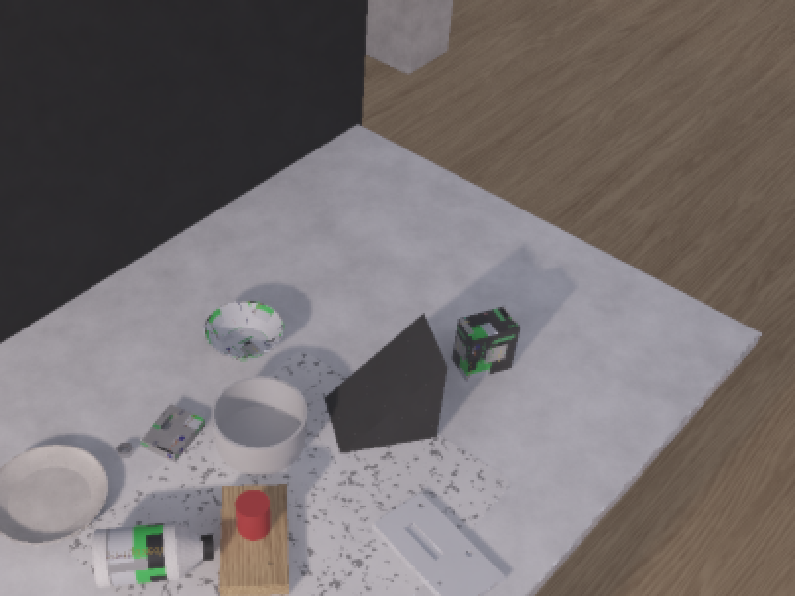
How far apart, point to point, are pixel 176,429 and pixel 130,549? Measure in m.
around 0.221 m
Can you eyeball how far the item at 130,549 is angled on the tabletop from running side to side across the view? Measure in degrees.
around 11 deg
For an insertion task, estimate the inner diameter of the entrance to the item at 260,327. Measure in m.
around 0.111 m
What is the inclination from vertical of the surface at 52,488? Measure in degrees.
around 90 deg
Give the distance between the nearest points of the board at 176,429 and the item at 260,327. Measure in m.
around 0.099 m
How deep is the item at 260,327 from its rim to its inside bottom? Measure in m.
around 0.031 m
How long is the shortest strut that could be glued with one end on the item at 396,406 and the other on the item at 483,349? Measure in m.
around 0.068 m
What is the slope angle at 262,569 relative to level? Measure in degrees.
around 1 deg
